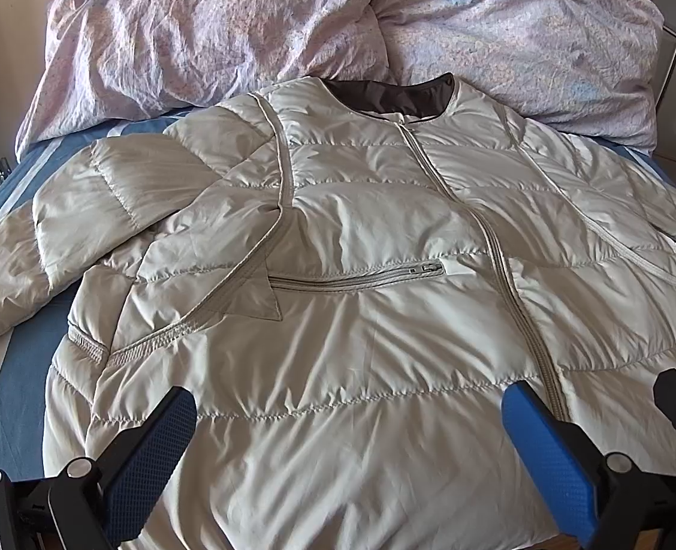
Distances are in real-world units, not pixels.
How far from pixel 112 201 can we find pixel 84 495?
29.7 centimetres

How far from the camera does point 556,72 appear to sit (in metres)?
0.446

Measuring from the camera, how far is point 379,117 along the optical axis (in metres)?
0.438

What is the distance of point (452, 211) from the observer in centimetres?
27.4

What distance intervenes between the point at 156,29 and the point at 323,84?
0.268m

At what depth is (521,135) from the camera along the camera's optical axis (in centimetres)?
43.8

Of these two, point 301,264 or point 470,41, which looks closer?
point 301,264

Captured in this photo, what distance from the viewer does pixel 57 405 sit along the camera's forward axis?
0.167 meters

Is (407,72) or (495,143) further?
(407,72)

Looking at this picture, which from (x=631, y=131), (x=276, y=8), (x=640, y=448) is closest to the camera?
(x=640, y=448)

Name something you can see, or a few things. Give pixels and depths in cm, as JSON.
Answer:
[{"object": "pale grey quilted puffer jacket", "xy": [351, 264], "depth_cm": 25.9}, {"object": "heaped lilac floral duvet", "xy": [326, 5], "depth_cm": 41.8}]

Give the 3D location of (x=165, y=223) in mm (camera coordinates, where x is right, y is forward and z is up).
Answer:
(-141, 277, 42)

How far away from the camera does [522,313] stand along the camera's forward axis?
0.730 ft

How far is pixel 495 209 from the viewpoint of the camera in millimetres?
301

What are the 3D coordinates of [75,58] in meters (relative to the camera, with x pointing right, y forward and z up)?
(-0.423, 0.402, 0.347)

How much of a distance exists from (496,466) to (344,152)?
32.2 centimetres

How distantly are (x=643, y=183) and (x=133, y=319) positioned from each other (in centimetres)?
62.8

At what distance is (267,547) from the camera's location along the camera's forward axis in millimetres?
128
